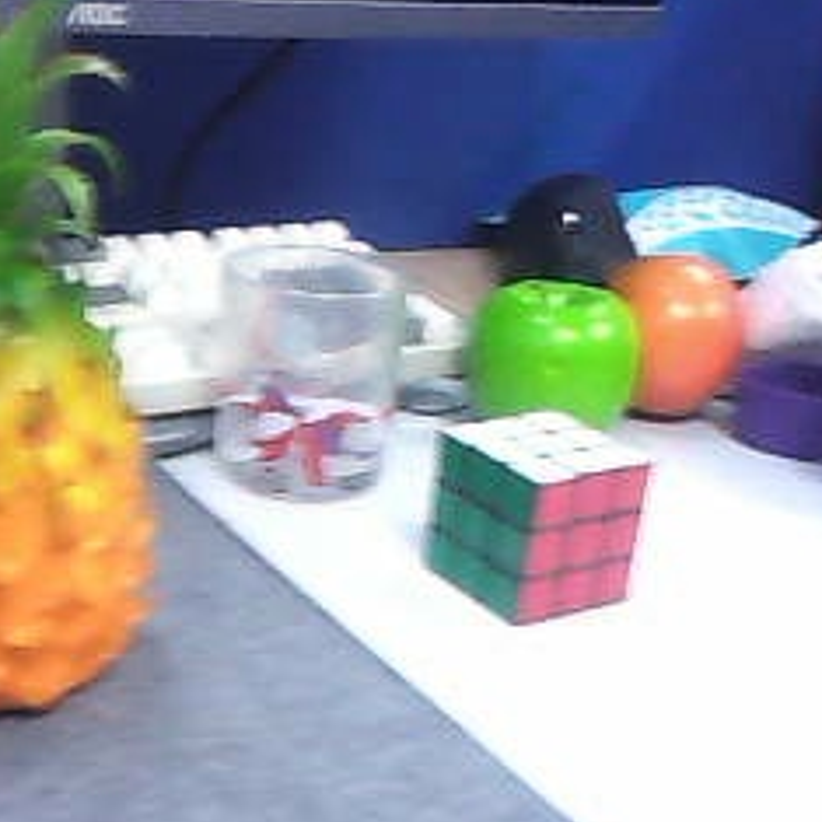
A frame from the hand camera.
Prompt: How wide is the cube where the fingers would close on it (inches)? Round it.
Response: 3 inches

